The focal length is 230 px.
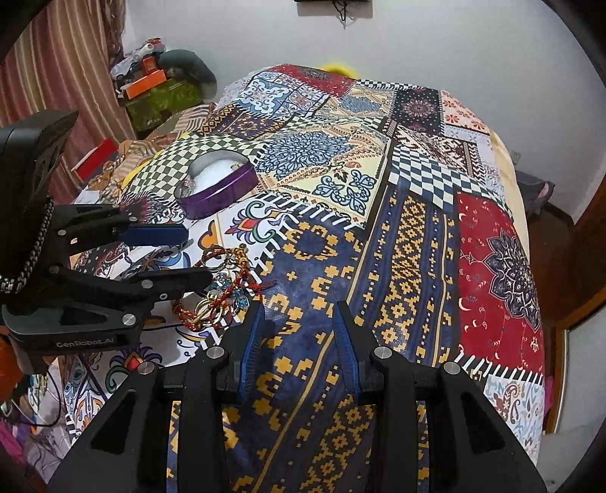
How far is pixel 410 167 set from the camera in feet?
0.82

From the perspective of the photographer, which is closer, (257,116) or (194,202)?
(194,202)

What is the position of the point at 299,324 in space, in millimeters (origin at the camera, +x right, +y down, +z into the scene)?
(2, 42, 132)

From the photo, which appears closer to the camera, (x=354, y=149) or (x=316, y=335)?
(x=316, y=335)

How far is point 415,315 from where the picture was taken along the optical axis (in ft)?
0.45

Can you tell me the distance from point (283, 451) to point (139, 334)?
0.09 meters

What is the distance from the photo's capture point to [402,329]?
0.13m

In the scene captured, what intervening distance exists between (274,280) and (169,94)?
168.5 centimetres

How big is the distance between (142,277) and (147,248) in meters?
0.14

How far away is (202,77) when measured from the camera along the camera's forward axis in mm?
1247

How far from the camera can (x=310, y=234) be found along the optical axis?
0.18 m

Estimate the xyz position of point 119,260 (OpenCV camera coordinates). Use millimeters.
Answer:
(-211, 11, 224)

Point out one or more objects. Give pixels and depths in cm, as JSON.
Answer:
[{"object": "bedspread", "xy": [417, 235], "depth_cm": 19.2}, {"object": "purple heart-shaped tin", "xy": [220, 193], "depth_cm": 24.7}]

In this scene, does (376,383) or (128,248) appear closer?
(376,383)

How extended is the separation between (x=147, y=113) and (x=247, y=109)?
4.323 feet

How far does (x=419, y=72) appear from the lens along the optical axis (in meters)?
0.86

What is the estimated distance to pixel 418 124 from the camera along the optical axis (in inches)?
18.13

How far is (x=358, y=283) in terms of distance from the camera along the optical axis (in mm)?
148
